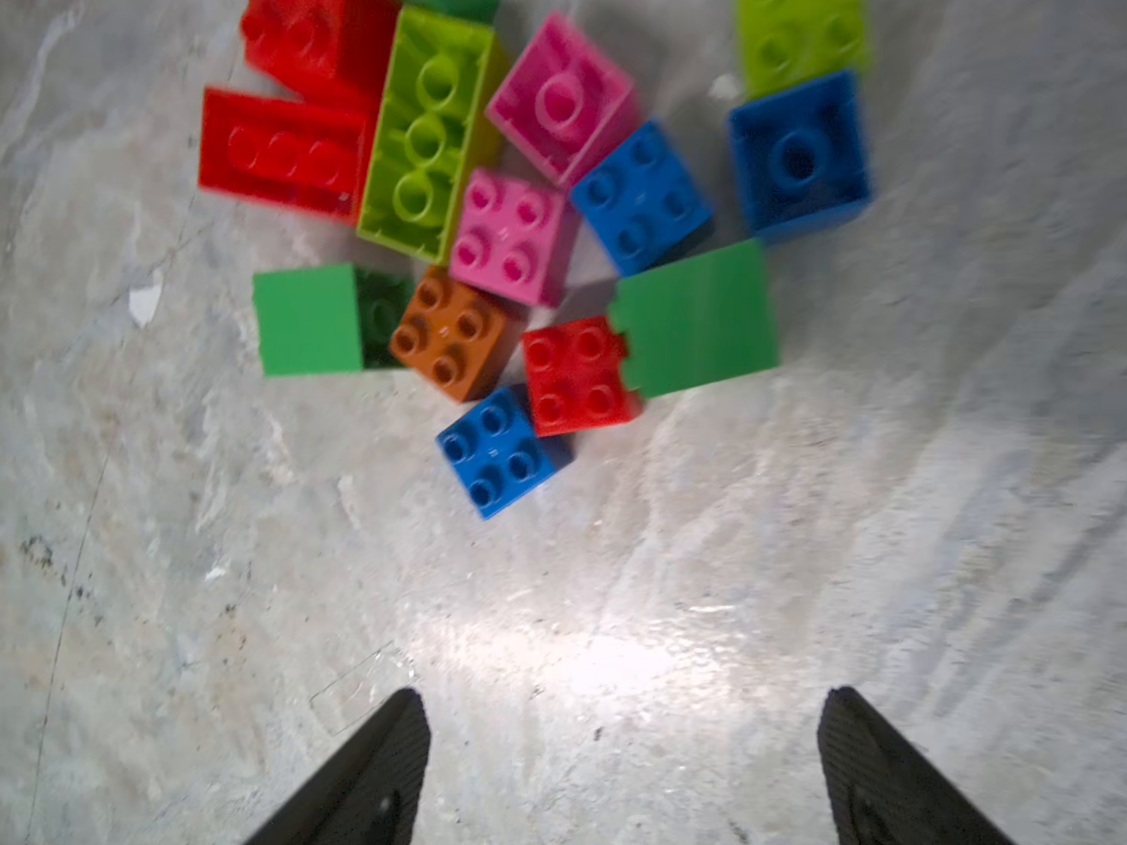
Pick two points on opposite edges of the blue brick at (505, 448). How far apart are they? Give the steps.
Actual size ≈ 3.2 cm
Opposite edges: (475, 406), (534, 488)
Apparent size = sqrt((534 - 475)^2 + (488 - 406)^2) = 101 px
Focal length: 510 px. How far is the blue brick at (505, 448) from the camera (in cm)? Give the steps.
Distance from the camera = focal length * actual size / apparent size = 510 * 3.2 / 101 = 16.2 cm
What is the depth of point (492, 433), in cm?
16.7
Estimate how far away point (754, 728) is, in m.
0.180
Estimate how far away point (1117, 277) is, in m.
0.145
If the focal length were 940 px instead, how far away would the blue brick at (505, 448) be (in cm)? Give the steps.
Distance from the camera = focal length * actual size / apparent size = 940 * 3.2 / 101 = 29.8 cm
